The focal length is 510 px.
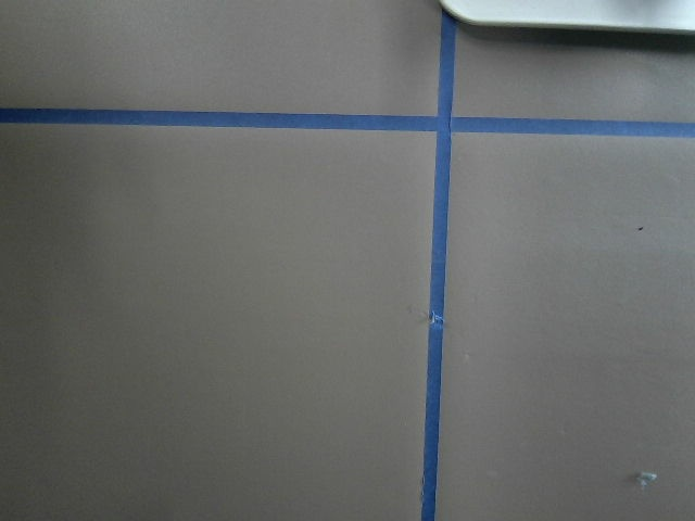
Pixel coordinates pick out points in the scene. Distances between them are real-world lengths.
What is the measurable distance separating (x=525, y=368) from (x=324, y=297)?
0.15 m

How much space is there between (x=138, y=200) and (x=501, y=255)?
0.25 metres

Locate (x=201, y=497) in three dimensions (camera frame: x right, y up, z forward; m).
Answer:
(-0.107, -0.171, 0.368)

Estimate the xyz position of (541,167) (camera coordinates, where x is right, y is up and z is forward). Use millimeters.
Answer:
(130, 65, 341)

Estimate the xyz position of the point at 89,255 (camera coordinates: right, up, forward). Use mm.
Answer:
(-180, 6, 352)

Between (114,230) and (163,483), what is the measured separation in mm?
186

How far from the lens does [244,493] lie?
36.7 cm

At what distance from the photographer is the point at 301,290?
0.35 m

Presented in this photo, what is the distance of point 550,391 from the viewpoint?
1.167 feet

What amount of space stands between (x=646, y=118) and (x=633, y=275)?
10.5cm

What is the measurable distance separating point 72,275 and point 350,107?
226mm

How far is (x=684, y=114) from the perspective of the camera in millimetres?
336

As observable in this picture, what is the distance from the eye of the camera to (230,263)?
1.152 ft

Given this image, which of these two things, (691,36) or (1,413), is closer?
(691,36)

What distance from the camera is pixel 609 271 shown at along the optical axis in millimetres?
347

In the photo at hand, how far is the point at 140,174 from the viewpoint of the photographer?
346mm

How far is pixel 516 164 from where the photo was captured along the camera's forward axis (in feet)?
1.12

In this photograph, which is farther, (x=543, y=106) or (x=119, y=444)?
(x=119, y=444)

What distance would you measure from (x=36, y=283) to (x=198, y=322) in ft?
0.39

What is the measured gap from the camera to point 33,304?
35.6 centimetres
